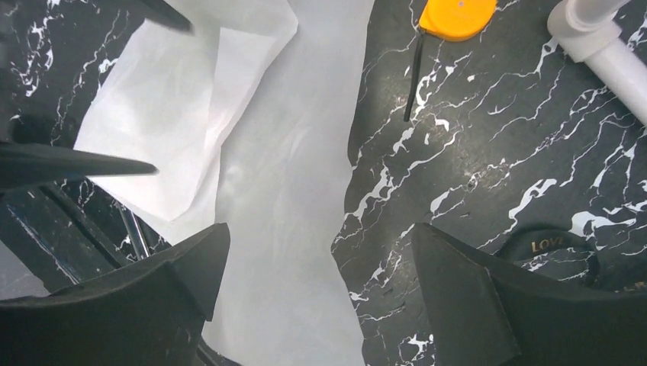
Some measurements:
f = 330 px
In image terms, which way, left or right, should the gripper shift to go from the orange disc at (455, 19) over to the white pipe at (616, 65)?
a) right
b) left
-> a) right
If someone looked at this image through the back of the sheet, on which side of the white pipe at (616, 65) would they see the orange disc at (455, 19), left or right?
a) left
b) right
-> b) right
